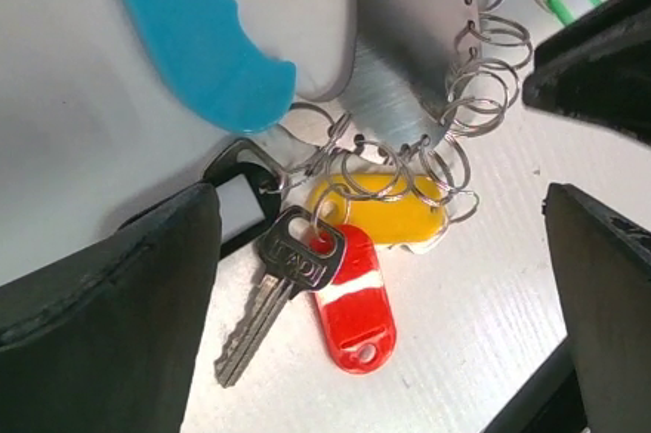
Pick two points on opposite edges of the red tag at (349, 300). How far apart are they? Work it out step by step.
Real span ≈ 2.2 cm
Opposite edges: (318, 308), (385, 291)
Span in pixels = √((385 − 318)² + (308 − 291)²) = 69 px
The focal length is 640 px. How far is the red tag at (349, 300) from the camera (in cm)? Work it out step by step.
Depth = focal length × real span ÷ span in pixels = 640 × 2.2 ÷ 69 = 20.4 cm
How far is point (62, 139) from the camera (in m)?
0.15
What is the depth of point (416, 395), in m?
0.22
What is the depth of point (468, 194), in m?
0.23
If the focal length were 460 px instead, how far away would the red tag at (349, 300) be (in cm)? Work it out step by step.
Depth = focal length × real span ÷ span in pixels = 460 × 2.2 ÷ 69 = 14.7 cm
